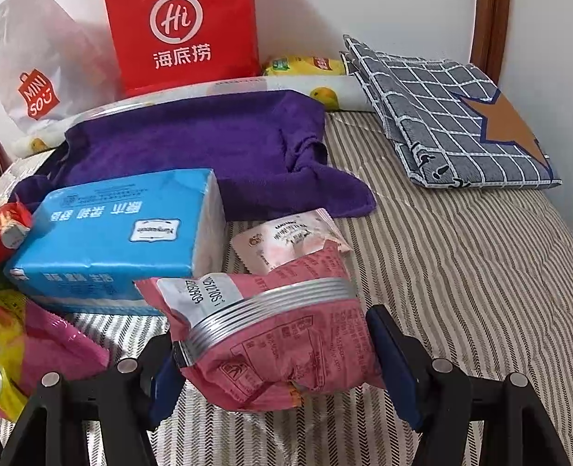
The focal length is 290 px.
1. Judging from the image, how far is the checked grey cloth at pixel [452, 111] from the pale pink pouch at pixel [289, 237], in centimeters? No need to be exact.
31
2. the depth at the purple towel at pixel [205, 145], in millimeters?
308
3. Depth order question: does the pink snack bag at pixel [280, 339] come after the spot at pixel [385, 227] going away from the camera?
No
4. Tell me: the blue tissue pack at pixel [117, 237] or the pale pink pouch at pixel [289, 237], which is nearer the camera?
blue tissue pack
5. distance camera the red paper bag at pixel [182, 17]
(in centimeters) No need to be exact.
31
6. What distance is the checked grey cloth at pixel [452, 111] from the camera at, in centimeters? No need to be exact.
32
